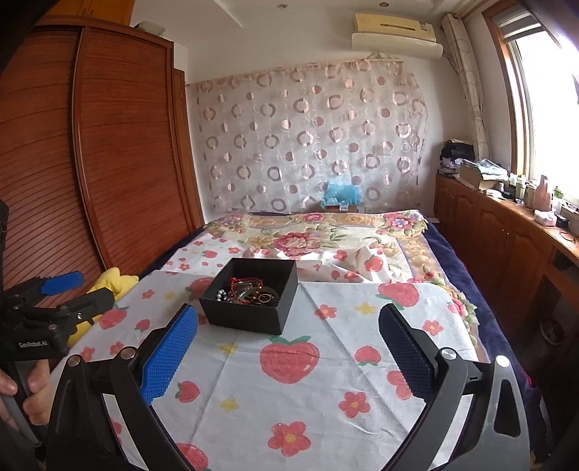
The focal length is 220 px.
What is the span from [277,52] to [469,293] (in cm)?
238.5

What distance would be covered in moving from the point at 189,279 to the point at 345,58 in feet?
7.235

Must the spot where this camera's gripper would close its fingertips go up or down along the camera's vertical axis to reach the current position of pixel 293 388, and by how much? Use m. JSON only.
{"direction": "down", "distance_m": 0.136}

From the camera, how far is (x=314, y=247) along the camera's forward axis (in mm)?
1140

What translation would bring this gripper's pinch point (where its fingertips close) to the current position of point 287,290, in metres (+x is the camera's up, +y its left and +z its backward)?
(-0.034, 0.002, -0.209)

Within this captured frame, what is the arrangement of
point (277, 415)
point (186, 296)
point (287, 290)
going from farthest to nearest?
point (186, 296) > point (287, 290) > point (277, 415)

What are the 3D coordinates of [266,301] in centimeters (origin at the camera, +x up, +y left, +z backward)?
(-9.1, 3.5, -34.6)

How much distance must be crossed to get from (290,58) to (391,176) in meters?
1.503

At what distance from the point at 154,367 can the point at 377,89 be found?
2249 mm

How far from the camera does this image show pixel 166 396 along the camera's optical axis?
0.684 feet

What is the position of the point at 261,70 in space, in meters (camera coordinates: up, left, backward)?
(1.667, 0.265, -1.658)

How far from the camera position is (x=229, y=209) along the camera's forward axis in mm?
2364

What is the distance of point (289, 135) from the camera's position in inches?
75.64

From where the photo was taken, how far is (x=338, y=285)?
1.319ft

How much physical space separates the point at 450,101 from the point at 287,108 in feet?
5.420

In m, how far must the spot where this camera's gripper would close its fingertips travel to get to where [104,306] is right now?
0.144

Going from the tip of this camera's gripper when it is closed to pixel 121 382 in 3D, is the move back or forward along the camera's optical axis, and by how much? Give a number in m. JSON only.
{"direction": "back", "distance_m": 0.083}

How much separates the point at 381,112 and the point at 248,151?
1.340 metres

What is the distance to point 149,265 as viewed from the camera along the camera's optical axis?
1014 millimetres

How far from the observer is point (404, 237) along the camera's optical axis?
3.718 ft

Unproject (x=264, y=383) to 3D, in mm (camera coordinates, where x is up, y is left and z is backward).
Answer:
(-172, 30, -235)

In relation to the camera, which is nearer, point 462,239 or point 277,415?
point 277,415

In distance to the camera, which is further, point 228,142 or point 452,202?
point 228,142

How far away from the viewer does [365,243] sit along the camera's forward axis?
1113mm

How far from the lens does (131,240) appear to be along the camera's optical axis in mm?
898

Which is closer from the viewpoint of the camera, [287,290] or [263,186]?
[287,290]

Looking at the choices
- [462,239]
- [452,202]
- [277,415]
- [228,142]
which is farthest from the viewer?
[228,142]
